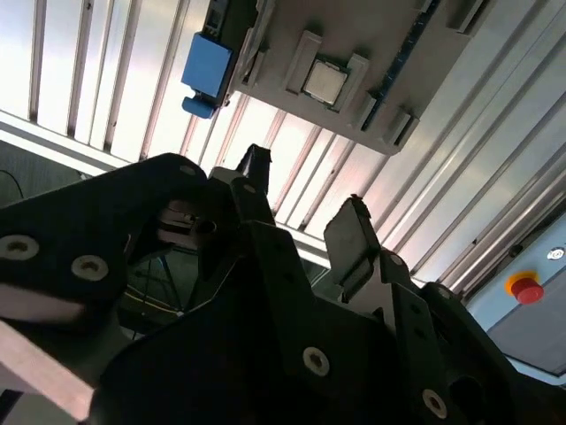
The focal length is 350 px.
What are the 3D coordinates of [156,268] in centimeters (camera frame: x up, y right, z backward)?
(-25.2, -54.5, -152.5)

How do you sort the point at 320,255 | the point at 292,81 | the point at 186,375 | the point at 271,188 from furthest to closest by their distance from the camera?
1. the point at 320,255
2. the point at 271,188
3. the point at 292,81
4. the point at 186,375

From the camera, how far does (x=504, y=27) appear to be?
12.06 inches

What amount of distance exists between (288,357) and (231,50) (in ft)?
0.539

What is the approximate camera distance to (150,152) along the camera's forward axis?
1.272 ft

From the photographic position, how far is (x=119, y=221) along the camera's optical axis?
0.078 meters

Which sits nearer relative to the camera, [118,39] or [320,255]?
[118,39]

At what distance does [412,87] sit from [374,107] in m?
0.045

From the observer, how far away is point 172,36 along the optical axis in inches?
12.81

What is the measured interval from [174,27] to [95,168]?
0.183m

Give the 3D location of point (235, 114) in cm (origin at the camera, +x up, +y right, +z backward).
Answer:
(9.9, -4.7, -36.0)

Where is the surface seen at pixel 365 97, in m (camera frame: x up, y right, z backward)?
(0.107, 0.080, -0.331)

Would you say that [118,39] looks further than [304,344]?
Yes

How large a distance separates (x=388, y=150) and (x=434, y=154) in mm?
52

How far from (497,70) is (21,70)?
0.463m

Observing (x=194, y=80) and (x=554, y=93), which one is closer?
(x=194, y=80)

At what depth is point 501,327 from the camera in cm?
44.9

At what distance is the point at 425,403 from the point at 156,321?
1.819 m

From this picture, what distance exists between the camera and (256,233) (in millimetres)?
90

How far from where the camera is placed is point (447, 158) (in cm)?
37.3

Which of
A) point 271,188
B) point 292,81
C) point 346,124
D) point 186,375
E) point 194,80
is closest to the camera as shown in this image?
point 186,375

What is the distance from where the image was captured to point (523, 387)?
0.088m

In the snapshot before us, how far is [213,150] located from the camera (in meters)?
0.383
